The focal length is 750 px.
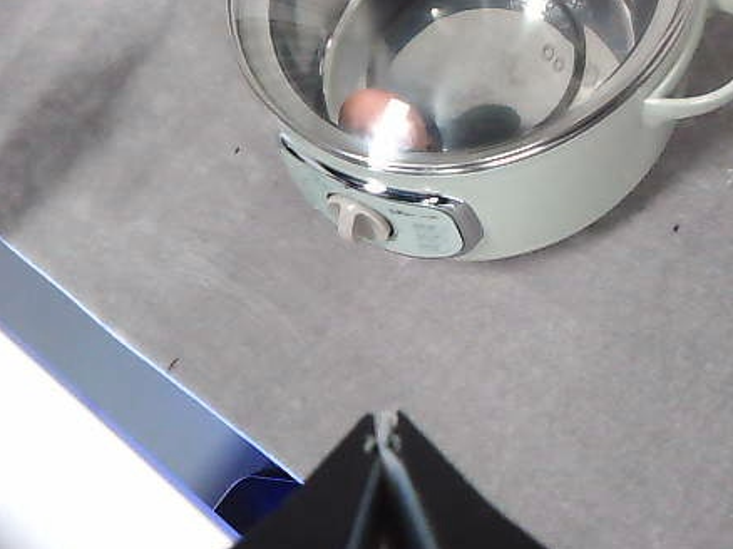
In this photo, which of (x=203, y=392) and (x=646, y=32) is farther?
(x=203, y=392)

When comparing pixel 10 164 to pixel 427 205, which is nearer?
pixel 427 205

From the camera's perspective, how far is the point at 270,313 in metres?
0.498

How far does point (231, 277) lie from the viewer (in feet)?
1.687

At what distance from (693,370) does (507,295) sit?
11.4 cm

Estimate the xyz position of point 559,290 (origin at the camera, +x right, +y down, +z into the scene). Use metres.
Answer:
(0.118, 0.010, 0.457)

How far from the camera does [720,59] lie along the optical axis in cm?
48.3

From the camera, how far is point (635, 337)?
0.437 m

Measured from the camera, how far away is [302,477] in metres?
0.457

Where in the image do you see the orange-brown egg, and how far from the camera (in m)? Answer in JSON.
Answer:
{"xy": [389, 119], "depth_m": 0.453}

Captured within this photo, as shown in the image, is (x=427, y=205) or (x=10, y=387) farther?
(x=10, y=387)

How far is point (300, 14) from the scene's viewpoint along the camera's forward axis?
18.25 inches

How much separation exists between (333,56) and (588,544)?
13.25 inches

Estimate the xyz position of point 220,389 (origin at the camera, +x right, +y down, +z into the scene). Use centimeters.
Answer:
(-9.4, 7.4, 48.8)

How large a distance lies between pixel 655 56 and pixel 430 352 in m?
0.211

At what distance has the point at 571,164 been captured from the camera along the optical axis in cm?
36.4

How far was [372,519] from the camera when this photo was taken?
10.7 centimetres

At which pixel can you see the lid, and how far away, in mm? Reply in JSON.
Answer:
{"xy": [464, 14], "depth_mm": 513}

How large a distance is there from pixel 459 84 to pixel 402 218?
147mm
